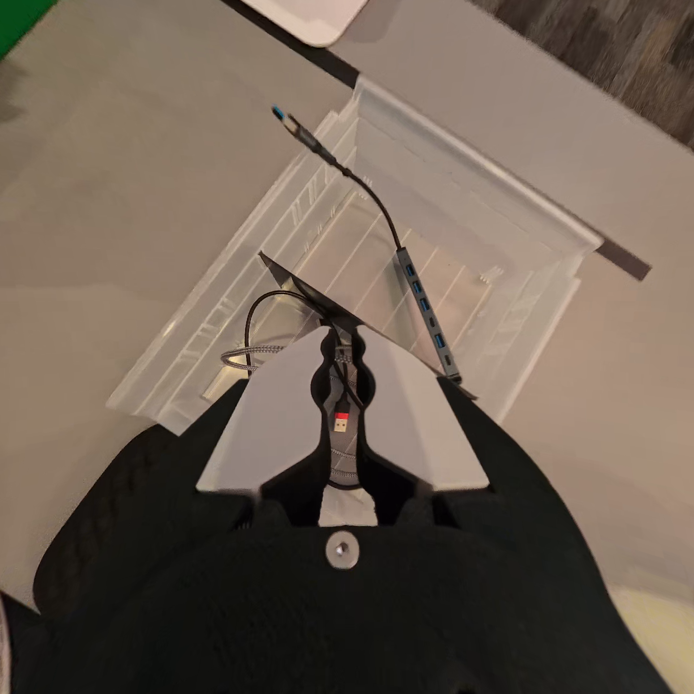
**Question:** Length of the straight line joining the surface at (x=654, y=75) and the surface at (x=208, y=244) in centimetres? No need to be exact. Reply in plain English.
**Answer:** Looks like 199 cm.

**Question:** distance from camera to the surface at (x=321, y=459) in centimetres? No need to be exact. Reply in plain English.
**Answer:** Looks like 7 cm.

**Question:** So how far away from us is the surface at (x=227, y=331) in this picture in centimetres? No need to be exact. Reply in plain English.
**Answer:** It's about 24 cm away.

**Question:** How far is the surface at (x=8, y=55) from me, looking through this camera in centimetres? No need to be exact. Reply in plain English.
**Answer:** 29 cm.

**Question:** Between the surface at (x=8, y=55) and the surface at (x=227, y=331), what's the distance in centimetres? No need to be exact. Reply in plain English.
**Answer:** 37 cm

